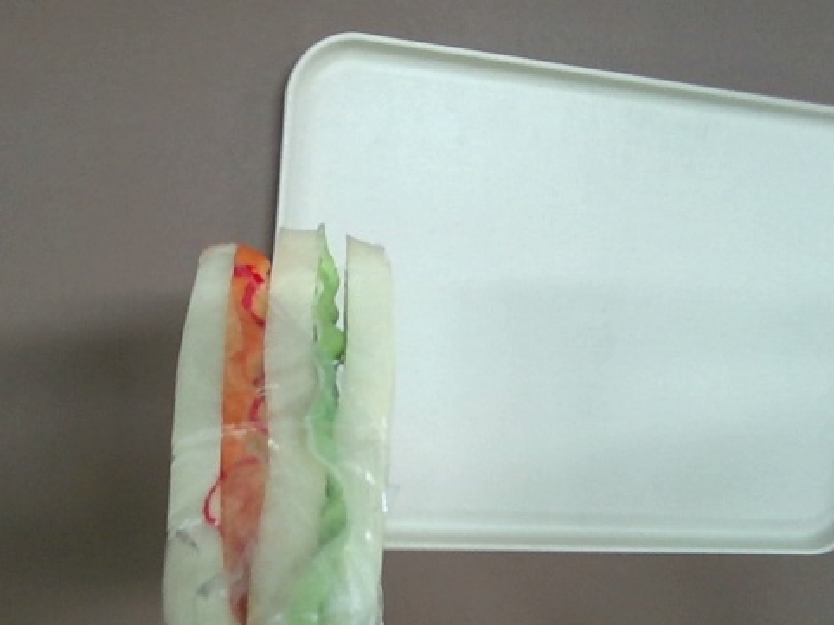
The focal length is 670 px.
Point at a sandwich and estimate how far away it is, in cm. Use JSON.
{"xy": [275, 497], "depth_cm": 14.1}
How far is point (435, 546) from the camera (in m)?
0.394
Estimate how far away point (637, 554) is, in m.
0.418
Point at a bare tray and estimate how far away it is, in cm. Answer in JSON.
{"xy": [618, 288], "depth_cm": 38.6}
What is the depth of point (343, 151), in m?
0.349
